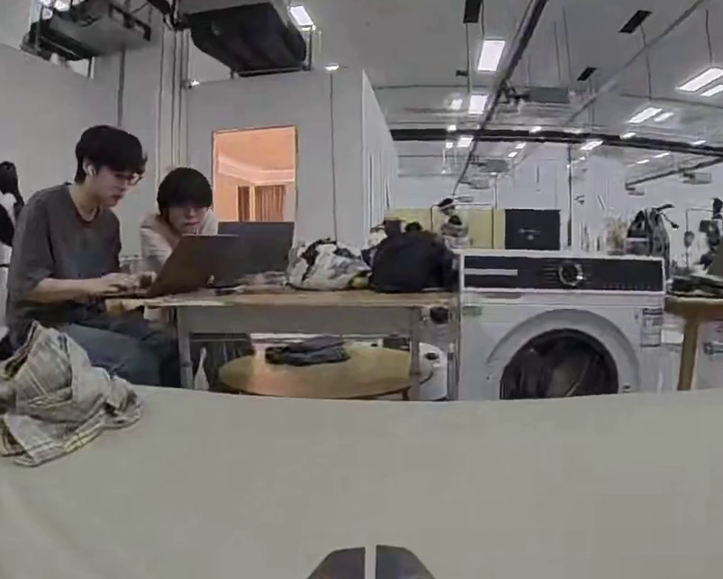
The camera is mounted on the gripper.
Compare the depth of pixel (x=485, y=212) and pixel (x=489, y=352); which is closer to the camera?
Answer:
pixel (x=489, y=352)
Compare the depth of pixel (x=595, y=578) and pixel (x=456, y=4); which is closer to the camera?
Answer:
pixel (x=595, y=578)
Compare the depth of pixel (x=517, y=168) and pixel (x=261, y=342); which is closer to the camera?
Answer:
pixel (x=261, y=342)
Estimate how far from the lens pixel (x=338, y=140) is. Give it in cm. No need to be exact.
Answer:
approx. 616 cm
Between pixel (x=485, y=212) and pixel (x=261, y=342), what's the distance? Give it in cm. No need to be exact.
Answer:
approx. 588 cm
